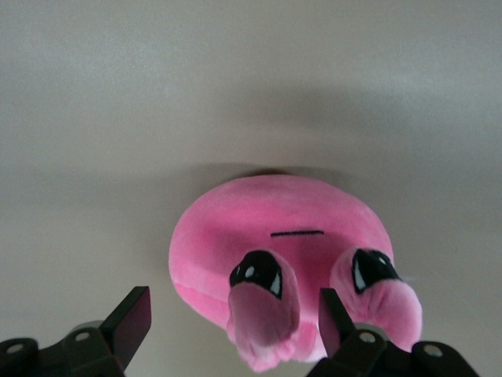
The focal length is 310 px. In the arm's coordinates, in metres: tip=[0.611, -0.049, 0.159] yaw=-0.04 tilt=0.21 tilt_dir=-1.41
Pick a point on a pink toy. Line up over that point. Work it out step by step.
Pink toy: at (262, 241)
Spot straight below the gripper: (234, 306)
Gap right in the picture ≈ 0.018 m
Gap up in the picture ≈ 0.018 m
Picture right, in the arm's axes = (cos(yaw), sin(yaw)) = (cos(-0.04), sin(-0.04)) = (0.999, -0.040)
Picture up, in the arm's axes = (-sin(yaw), cos(yaw)) = (0.040, 0.999)
Move = gap right × picture right + gap up × picture up = 0.018 × (0.999, -0.040) + 0.018 × (0.040, 0.999) = (0.019, 0.017) m
Goal = tip + move = (0.611, -0.049) + (0.019, 0.017) = (0.630, -0.032) m
Length of the move = √(0.019² + 0.017²) = 0.025 m
Already lined up (within 0.02 m)? 0.025 ≥ 0.02, so no
